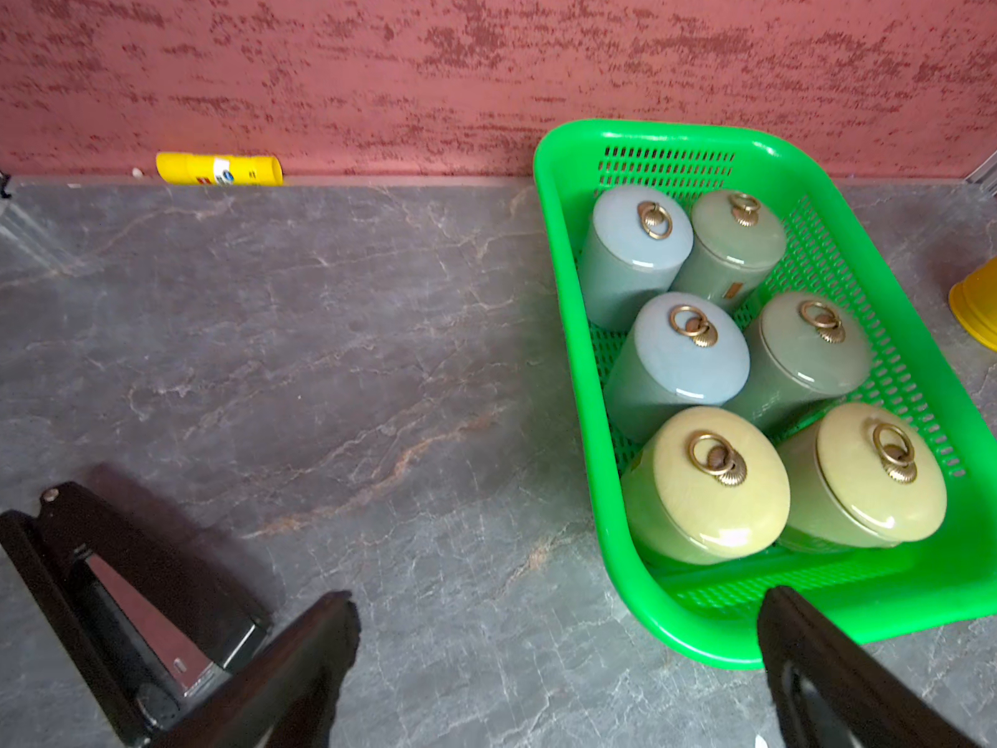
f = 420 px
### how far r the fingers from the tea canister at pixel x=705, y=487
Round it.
~6 inches

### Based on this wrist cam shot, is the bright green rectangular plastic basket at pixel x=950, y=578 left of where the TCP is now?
no

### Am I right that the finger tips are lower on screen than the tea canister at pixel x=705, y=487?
yes

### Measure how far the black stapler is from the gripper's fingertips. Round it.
~10 inches

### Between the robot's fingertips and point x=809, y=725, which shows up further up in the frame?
the robot's fingertips

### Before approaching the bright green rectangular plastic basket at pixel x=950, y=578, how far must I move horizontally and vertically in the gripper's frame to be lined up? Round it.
right: 9 inches, then down: 5 inches

